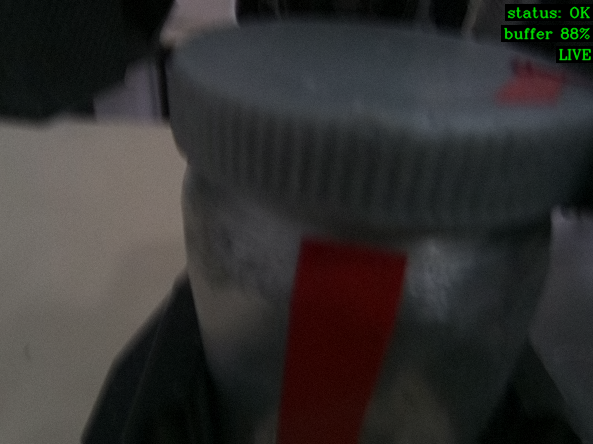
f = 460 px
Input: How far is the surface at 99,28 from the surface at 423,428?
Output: About 0.069m.
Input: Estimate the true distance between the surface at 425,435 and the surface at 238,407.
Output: About 0.024m.
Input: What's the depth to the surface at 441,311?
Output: About 0.055m.
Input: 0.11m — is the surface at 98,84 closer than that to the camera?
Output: Yes.
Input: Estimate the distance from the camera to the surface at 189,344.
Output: About 0.063m.
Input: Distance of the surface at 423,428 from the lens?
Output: About 0.056m.
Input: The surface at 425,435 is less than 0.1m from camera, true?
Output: Yes.
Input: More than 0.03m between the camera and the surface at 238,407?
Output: Yes.
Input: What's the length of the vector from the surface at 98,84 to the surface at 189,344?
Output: About 0.040m.
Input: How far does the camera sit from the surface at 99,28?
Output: About 0.063m.
